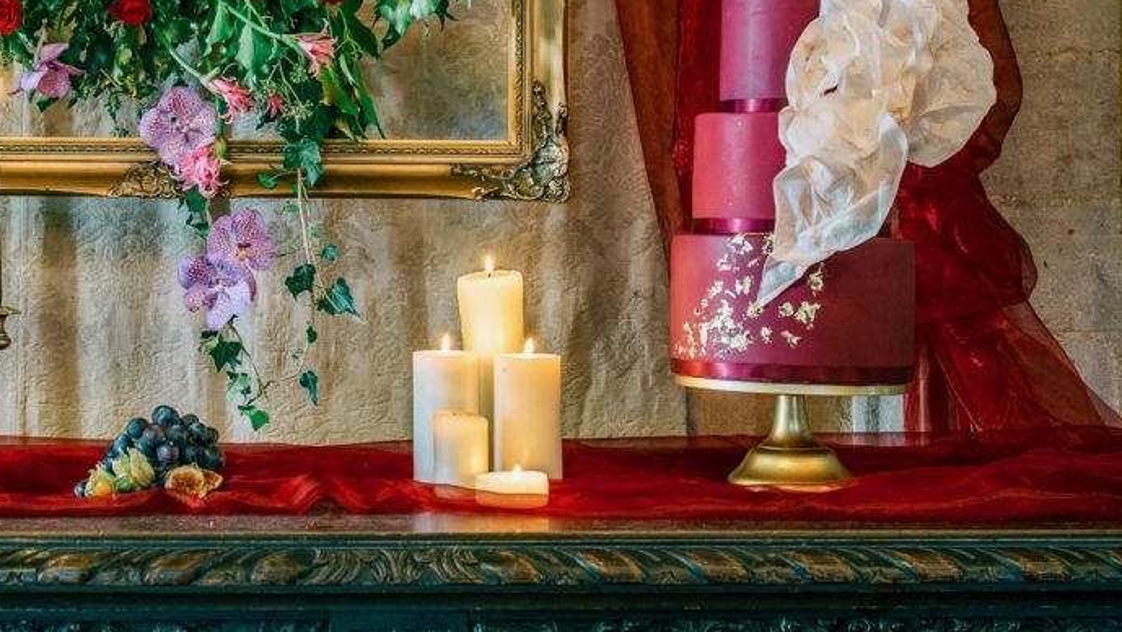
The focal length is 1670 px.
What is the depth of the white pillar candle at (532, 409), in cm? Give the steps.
Edges: (528, 339), (528, 469)
Actual size ≈ 17.5 cm
Size in the image = 469 - 339 = 130 px
Distance from the camera = focal length * actual size / size in the image = 1670 * 17.5 / 130 = 224.8 cm
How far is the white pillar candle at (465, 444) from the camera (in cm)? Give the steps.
Edges: (461, 410), (461, 488)
Actual size ≈ 10.4 cm
Size in the image = 488 - 410 = 78 px
Distance from the camera = focal length * actual size / size in the image = 1670 * 10.4 / 78 = 222.7 cm
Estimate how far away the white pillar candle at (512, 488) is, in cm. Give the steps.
Edges: (474, 487), (549, 487)
Actual size ≈ 9.8 cm
Size in the image = 549 - 474 = 75 px
Distance from the camera = focal length * actual size / size in the image = 1670 * 9.8 / 75 = 218.2 cm
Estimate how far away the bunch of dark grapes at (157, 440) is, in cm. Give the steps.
Edges: (116, 436), (224, 466)
Actual size ≈ 15.2 cm
Size in the image = sqrt((224 - 116)^2 + (466 - 436)^2) = 112 px
Distance from the camera = focal length * actual size / size in the image = 1670 * 15.2 / 112 = 226.6 cm
